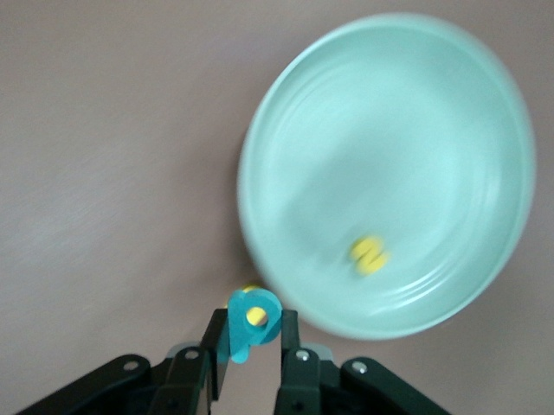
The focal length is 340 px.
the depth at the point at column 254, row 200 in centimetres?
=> 19.8
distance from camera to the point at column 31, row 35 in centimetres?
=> 18.1
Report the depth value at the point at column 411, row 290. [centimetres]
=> 24.1
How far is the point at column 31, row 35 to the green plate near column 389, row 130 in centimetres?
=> 21.8
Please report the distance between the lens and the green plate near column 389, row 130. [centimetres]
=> 22.6
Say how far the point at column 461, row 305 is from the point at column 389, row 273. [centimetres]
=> 5.2
